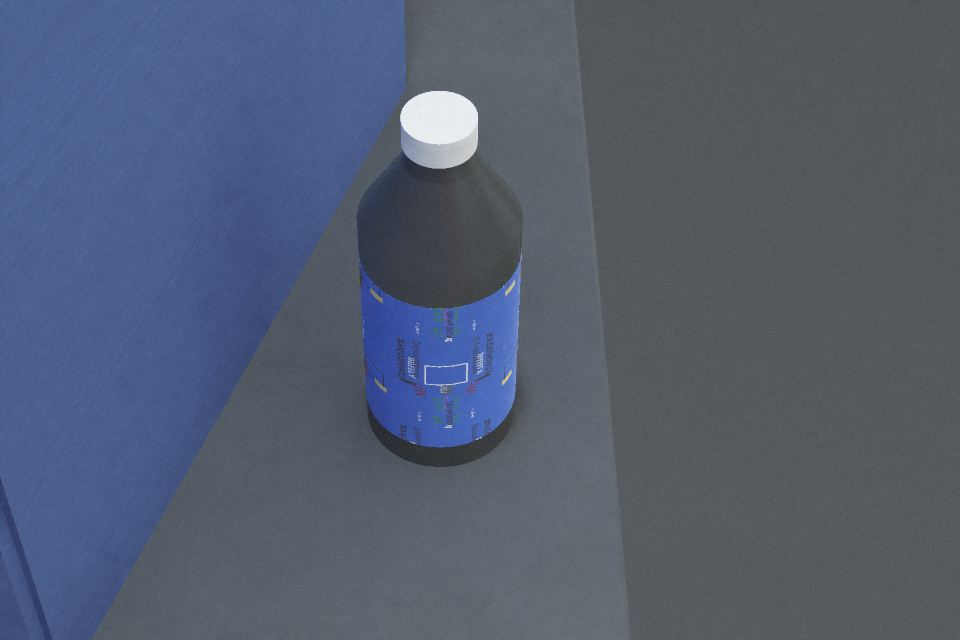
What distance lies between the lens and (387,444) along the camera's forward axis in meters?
0.822

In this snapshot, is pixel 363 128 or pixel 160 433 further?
pixel 363 128

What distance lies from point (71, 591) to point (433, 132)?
9.16 inches

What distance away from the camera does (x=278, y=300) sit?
34.37 inches

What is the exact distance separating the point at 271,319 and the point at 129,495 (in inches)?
5.64

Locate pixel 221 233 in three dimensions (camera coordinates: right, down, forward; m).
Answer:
(-0.110, -0.037, 0.777)

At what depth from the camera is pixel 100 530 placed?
0.736 metres

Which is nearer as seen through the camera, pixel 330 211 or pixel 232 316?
pixel 232 316

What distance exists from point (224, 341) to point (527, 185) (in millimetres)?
199

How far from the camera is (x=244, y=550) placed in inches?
31.04

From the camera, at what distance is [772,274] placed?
1983 millimetres

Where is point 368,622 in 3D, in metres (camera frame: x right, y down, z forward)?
(-0.047, 0.127, 0.766)

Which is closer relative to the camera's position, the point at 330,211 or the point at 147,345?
the point at 147,345

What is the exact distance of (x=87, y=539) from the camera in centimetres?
72.6

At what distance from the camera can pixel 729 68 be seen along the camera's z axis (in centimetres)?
220.0

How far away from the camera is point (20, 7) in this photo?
22.09 inches

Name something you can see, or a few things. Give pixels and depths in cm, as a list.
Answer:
- bottle (440,290): 72.7 cm

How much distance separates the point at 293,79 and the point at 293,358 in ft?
0.441
